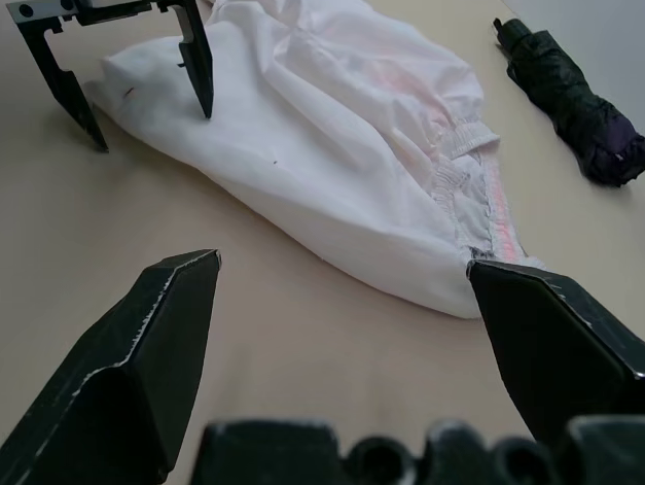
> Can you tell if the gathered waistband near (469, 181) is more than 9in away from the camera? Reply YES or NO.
YES.
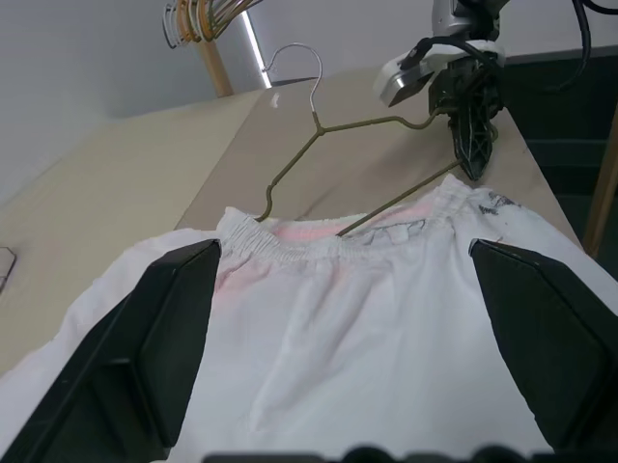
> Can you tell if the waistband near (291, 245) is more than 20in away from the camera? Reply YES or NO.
NO.
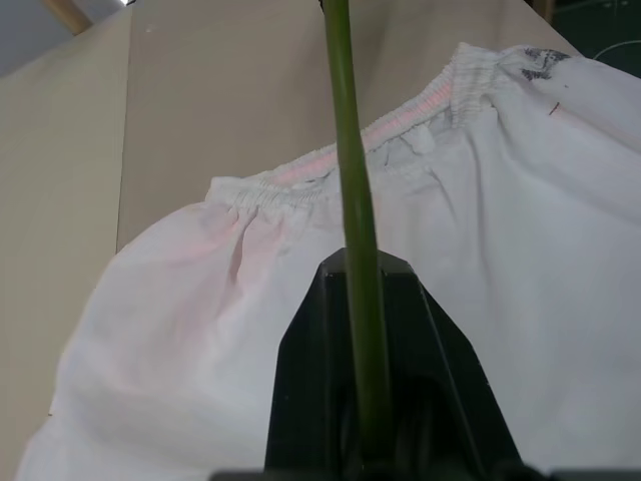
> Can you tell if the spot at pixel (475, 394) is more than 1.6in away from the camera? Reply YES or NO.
YES.
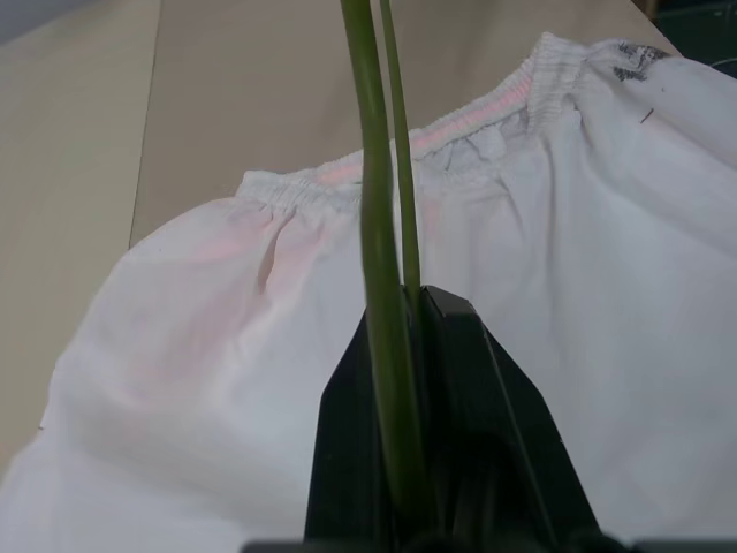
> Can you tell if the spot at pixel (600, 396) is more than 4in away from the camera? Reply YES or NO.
YES.
